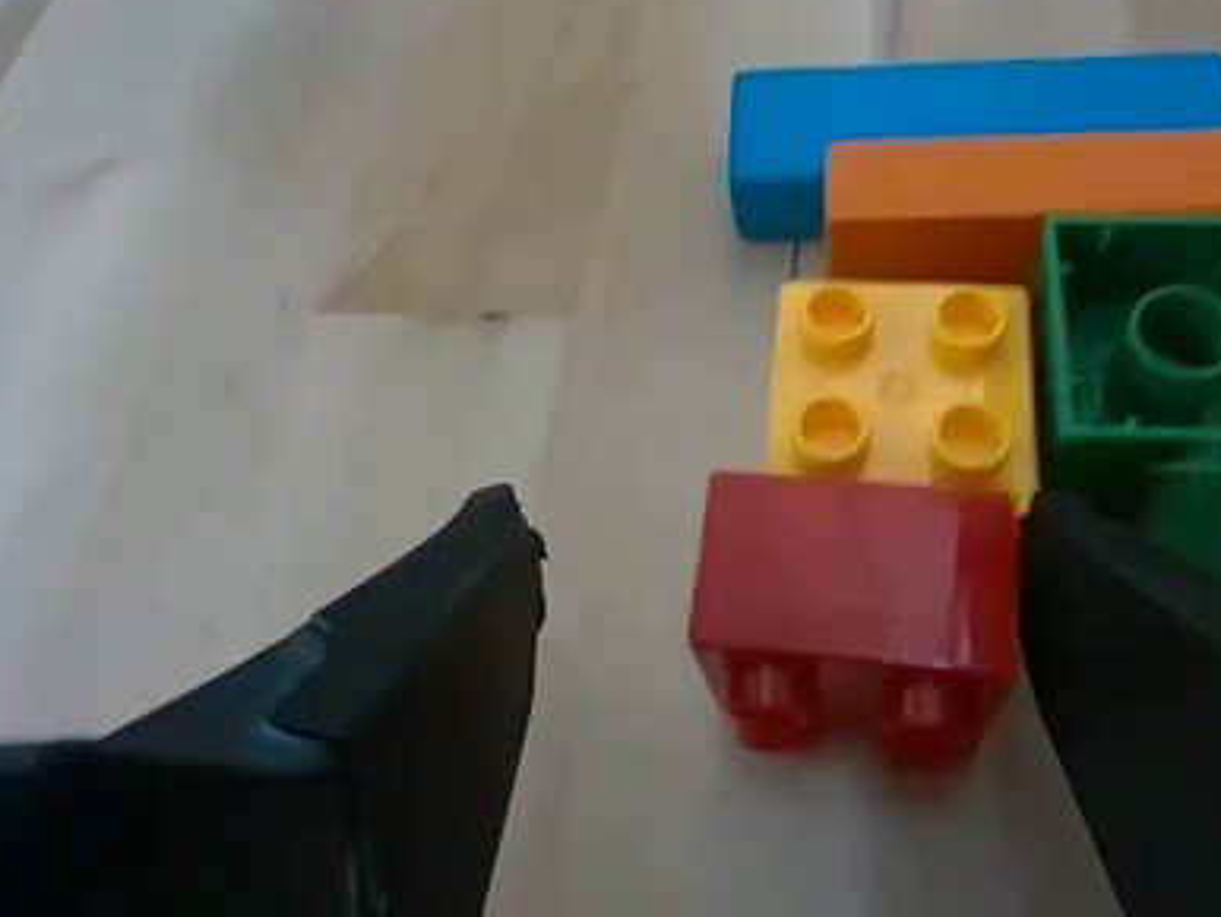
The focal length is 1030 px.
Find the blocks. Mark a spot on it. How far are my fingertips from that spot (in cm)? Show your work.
Where the fingertips would meet: pixel (784, 536), depth ≈ 11.0 cm
Blocks: pixel (1013, 381), depth ≈ 12.3 cm
Forward = object depth − fingertip depth = 12.3 − 11.0 = 1.3 cm
Right of the fingertips ≈ 2.9 cm
Down from the fingertips ≈ -1.6 cm
Total distance = √(forward² + right² + down²) = √(1.3² + 2.9² + (-1.6)²) = 3.6 cm
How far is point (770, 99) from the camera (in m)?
0.160
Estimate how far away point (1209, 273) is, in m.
0.130
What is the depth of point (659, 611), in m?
0.134
